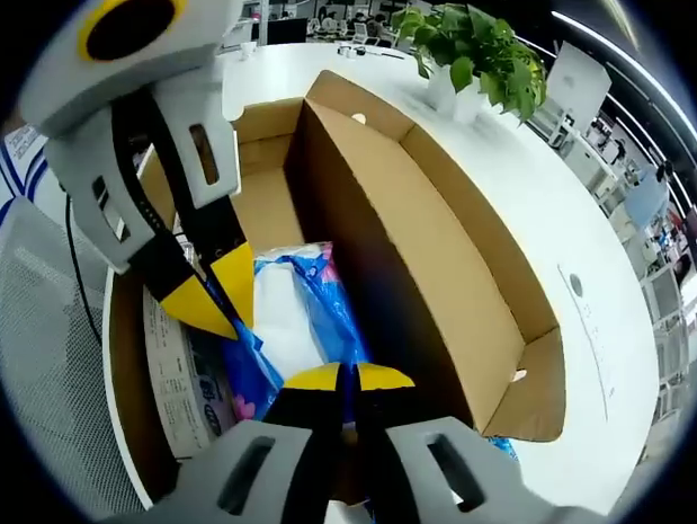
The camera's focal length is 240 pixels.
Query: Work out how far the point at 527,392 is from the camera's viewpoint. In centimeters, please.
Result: 9.0 cm
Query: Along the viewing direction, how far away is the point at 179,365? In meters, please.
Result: 0.091 m
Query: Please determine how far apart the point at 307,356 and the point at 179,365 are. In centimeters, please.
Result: 7.1 cm
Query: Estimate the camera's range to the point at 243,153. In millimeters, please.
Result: 220 mm
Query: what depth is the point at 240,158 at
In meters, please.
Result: 0.222 m
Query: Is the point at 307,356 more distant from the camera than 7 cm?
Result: Yes
